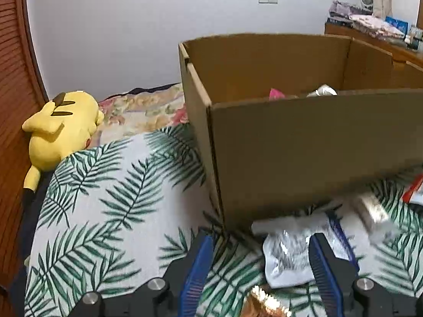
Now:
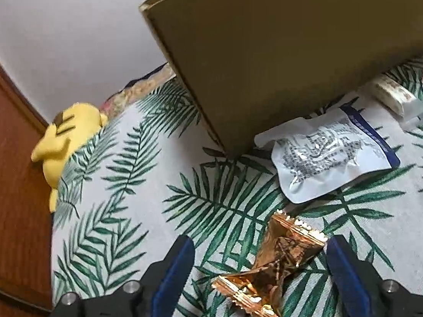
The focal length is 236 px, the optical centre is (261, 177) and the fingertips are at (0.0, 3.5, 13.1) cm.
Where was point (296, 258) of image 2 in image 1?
out of view
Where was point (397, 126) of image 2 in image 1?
[366, 238]
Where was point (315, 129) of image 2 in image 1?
[301, 230]
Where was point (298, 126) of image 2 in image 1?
[288, 224]
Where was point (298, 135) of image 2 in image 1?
[287, 232]
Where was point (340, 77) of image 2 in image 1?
[331, 186]
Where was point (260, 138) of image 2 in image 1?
[256, 225]
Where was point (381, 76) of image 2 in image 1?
[367, 190]
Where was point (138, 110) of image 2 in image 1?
[146, 143]
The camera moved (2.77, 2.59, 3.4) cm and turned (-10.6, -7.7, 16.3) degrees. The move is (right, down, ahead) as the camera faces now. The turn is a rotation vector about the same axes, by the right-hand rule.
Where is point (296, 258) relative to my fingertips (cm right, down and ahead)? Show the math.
Match in image 1: out of view, so can't triangulate
Depth by eye ≈ 11.3 cm
Right of the camera ≈ 1.8 cm
Down from the camera ≈ 4.1 cm
Offset = (right, down, depth) − fingertips = (1.8, 4.1, 11.3) − (0.0, 3.5, 13.1) = (1.8, 0.6, -1.8) cm
If I closed now, would that point be between the fingertips? yes
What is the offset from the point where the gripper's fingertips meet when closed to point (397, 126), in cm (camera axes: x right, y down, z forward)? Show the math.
Match in image 1: (366, 238)
Lens distortion: too large to triangulate
Depth by eye ≈ 14.9 cm
Right of the camera ≈ 10.0 cm
Down from the camera ≈ -3.7 cm
Offset = (right, down, depth) − fingertips = (10.0, -3.7, 14.9) − (0.0, 3.5, 13.1) = (10.0, -7.2, 1.8) cm
If I closed now, would that point be between the fingertips? no
